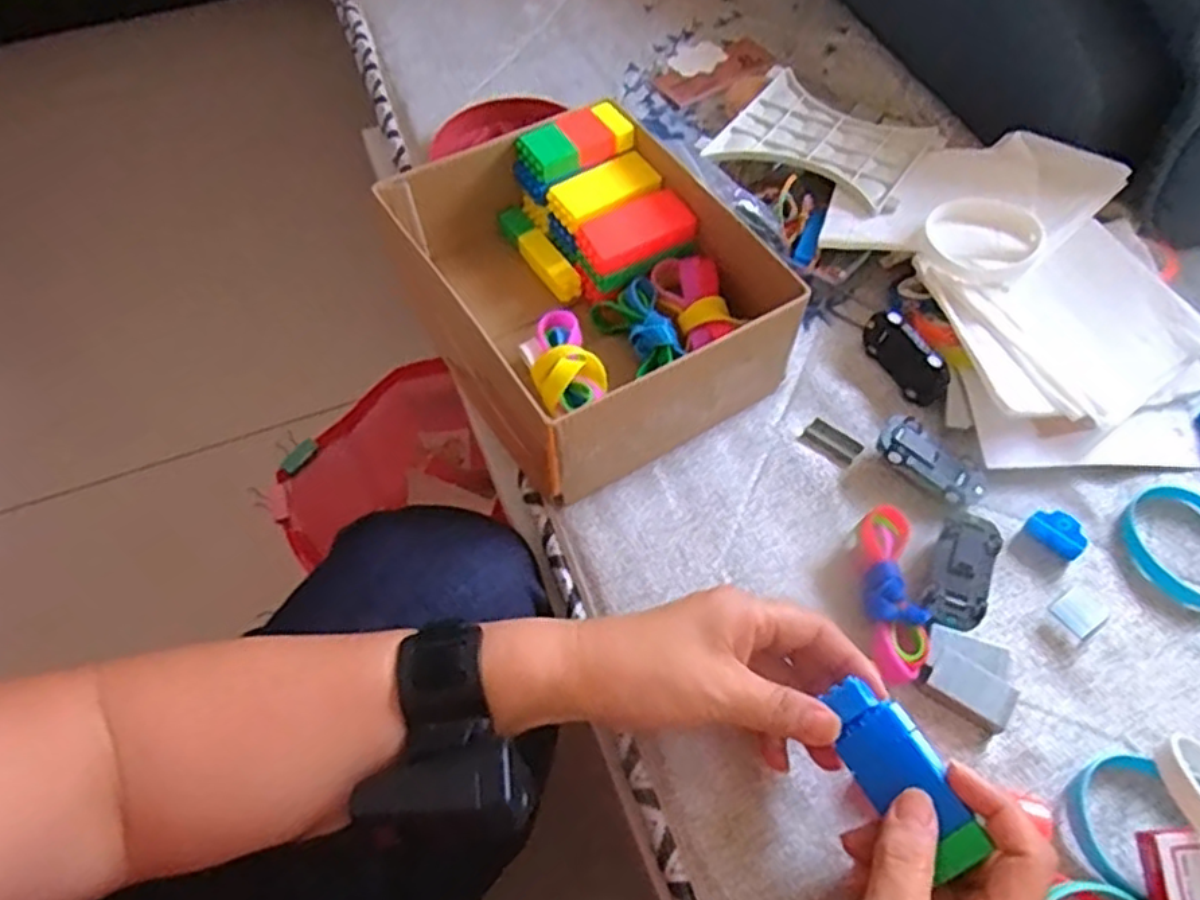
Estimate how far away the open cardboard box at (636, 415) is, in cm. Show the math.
Edges: (506, 134), (680, 446)
Real size ≈ 21.9 cm
Size in the image = √((680 - 506)² + (446 - 134)²) = 357 px
Focal length ≈ 820 px
Distance = focal length × real size / size in the image = 820 × 21.9 / 357 = 50.3 cm
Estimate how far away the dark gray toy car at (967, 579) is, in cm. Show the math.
Edges: (975, 514), (947, 627)
Real size ≈ 6.2 cm
Size in the image = √((975 - 947)² + (627 - 514)²) = 116 px
Distance = focal length × real size / size in the image = 820 × 6.2 / 116 = 43.8 cm
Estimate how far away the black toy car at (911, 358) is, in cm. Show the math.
Edges: (869, 318), (944, 401)
Real size ≈ 6.9 cm
Size in the image = √((944 - 869)² + (401 - 318)²) = 112 px
Distance = focal length × real size / size in the image = 820 × 6.9 / 112 = 50.5 cm
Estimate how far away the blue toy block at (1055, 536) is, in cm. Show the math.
Edges: (1033, 514), (1084, 552)
Real size ≈ 3.5 cm
Size in the image = √((1084 - 1033)² + (552 - 514)²) = 64 px
Distance = focal length × real size / size in the image = 820 × 3.5 / 64 = 44.8 cm
